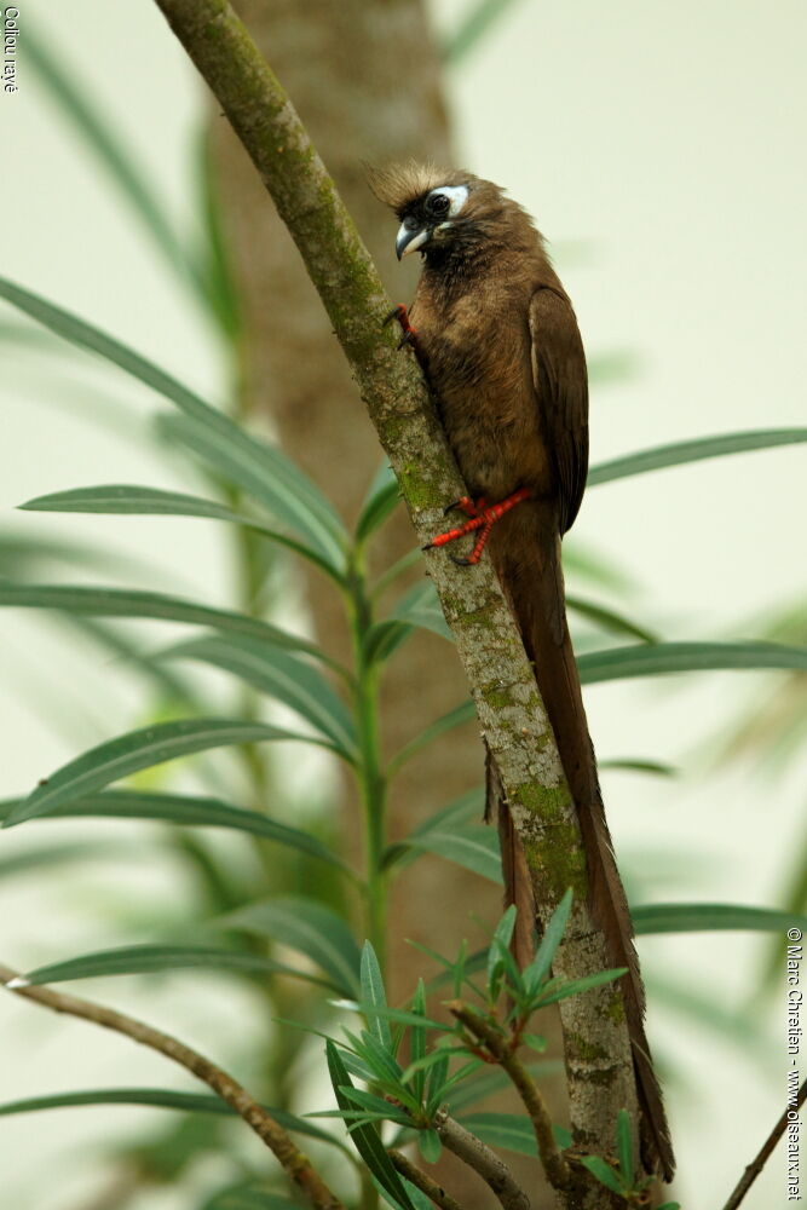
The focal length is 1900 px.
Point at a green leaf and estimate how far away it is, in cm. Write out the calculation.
Position in the image: (160, 962)
Opposite edges: (22, 977), (332, 984)
Span in pixels = sqrt((332 - 22)^2 + (984 - 977)^2) = 310 px
Real span: about 9.5 cm
Distance = focal length * real span / span in pixels = 1900 * 9.5 / 310 = 58.2 cm
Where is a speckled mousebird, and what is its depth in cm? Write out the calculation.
Position in the image: (522, 489)
Opposite edges: (456, 177), (667, 1179)
Span in pixels = sqrt((667 - 456)^2 + (1179 - 177)^2) = 1024 px
Real span: about 34.7 cm
Distance = focal length * real span / span in pixels = 1900 * 34.7 / 1024 = 64.4 cm
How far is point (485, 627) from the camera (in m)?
0.501
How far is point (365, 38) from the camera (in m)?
0.826
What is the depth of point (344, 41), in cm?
82.4
